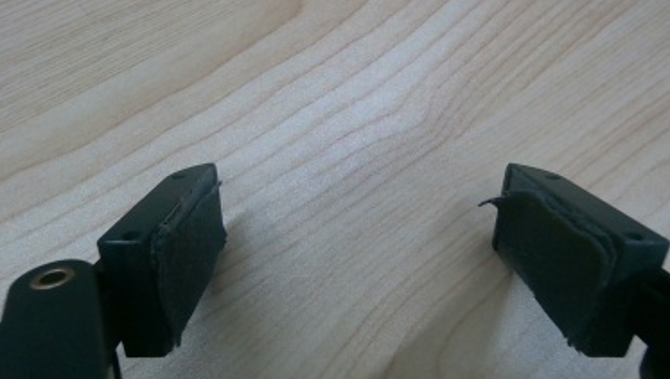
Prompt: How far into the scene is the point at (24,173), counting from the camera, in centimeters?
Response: 11.4 cm, roughly.

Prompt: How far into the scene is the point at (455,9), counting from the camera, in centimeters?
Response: 14.8 cm, roughly.

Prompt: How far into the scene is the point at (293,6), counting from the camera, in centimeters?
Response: 14.7 cm, roughly.

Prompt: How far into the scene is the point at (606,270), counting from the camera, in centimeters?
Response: 6.1 cm, roughly.

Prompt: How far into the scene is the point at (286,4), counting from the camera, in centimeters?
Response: 14.7 cm, roughly.

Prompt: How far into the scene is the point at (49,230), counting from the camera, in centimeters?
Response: 10.6 cm, roughly.

